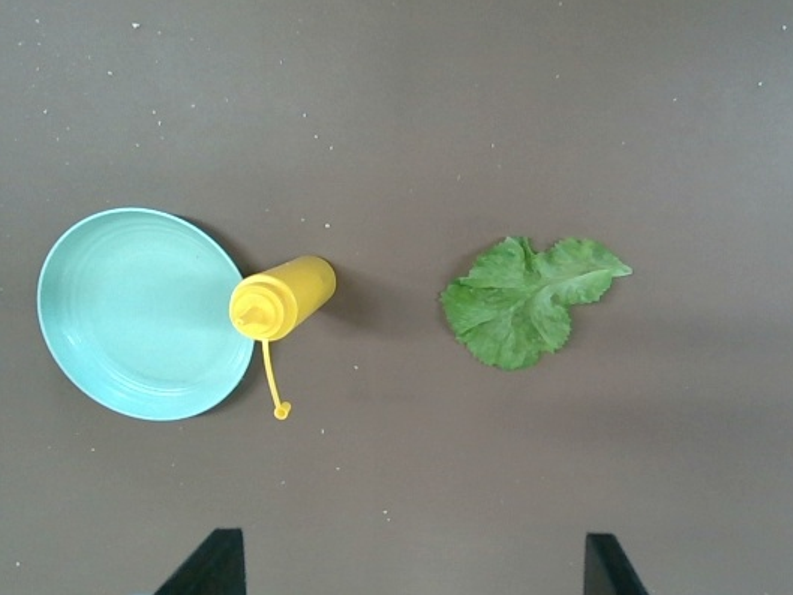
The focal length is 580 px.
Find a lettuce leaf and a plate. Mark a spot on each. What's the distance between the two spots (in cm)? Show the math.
Lettuce leaf: pixel (505, 309), depth ≈ 53.5 cm
Plate: pixel (135, 287), depth ≈ 53.6 cm
Offset across the image ≈ 34.4 cm
Depth offset = 53.6 - 53.5 = 0.1 cm
Total distance = sqrt(offset across the image^2 + depth offset^2) = sqrt(34.4^2 + 0.1^2) = 34.4 cm
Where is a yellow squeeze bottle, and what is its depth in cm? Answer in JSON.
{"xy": [272, 301], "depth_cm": 38.9}
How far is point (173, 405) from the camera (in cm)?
55.3
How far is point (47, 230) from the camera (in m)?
0.530
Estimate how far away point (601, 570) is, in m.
0.130
